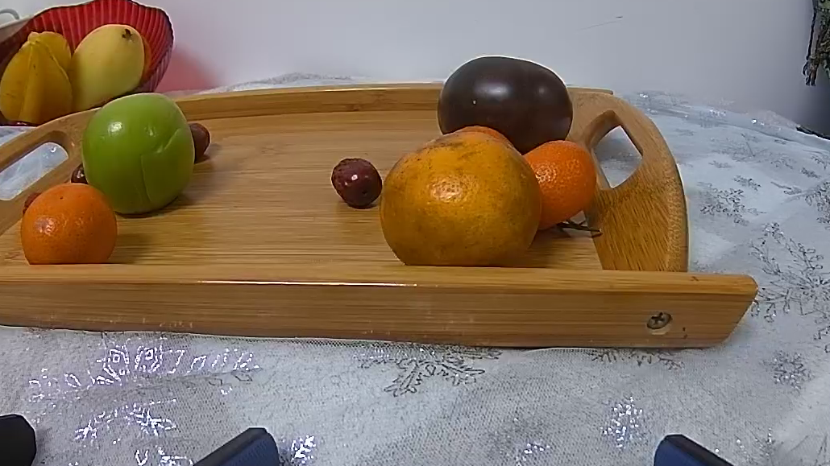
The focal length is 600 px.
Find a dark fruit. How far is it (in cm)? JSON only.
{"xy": [521, 100], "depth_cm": 26.2}
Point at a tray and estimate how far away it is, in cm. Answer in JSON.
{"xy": [280, 267], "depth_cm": 17.9}
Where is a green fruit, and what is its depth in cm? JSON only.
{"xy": [136, 147], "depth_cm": 23.6}
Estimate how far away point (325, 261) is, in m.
0.22
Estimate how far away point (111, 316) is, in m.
0.18
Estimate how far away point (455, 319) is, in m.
0.18
